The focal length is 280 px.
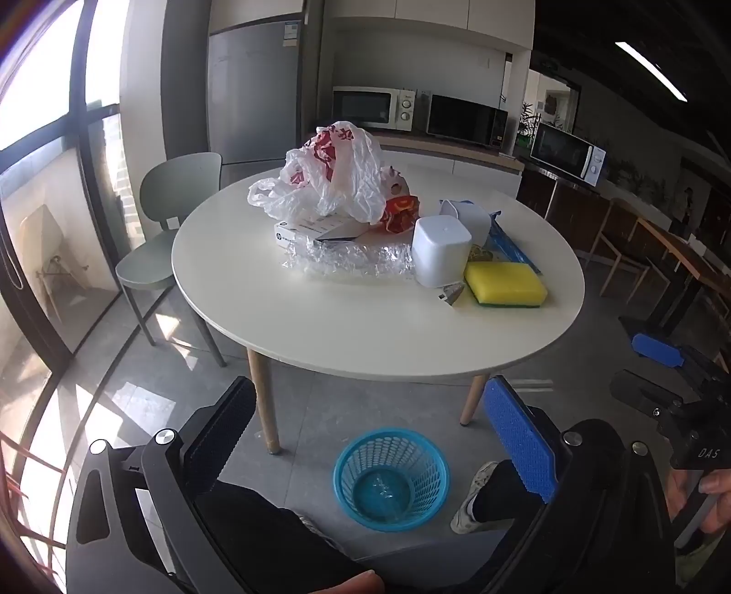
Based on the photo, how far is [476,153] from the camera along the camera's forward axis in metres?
1.21

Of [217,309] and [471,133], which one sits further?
[471,133]

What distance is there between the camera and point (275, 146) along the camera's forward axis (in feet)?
3.87

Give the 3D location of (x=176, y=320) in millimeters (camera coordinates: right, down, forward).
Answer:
(-982, 98, 1180)

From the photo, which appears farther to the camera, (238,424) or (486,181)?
(486,181)

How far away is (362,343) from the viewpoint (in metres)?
0.24

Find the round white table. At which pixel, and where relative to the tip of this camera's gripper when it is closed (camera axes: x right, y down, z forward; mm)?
(357, 330), offset (-11, -9, 122)

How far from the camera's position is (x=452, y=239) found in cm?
27.4

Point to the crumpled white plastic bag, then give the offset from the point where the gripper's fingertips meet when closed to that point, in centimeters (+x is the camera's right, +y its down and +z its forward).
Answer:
(328, 174), offset (-4.7, -18.0, 16.6)

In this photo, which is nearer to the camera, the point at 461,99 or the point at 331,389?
the point at 331,389

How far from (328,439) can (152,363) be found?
874 millimetres

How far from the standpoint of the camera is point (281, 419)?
2.913 ft

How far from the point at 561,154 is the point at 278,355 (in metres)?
1.74

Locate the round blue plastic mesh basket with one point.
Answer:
[391,479]

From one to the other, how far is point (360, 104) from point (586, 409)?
1.88m

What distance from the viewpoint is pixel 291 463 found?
0.77 m

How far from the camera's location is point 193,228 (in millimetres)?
401

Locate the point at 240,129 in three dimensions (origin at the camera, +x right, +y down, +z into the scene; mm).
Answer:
(-646, -857, 1093)

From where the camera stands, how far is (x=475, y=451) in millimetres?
829

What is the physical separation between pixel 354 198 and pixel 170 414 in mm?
1056
